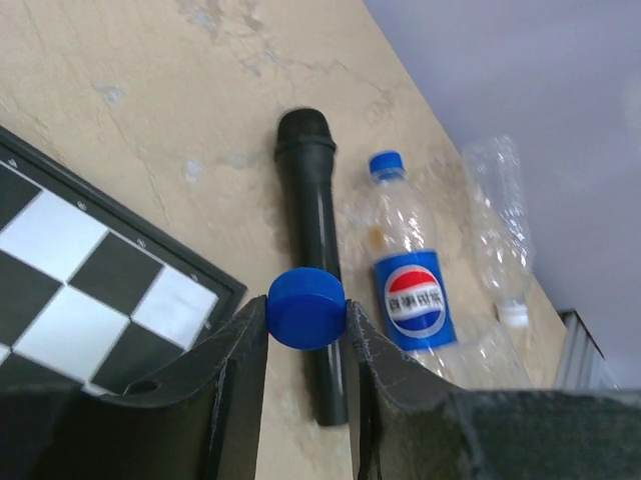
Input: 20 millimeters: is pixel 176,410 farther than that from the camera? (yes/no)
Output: Yes
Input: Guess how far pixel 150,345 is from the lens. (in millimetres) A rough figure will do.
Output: Looks like 209 millimeters.
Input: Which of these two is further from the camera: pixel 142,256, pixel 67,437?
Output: Pixel 142,256 is more distant.
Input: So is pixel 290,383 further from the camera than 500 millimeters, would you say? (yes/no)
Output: No
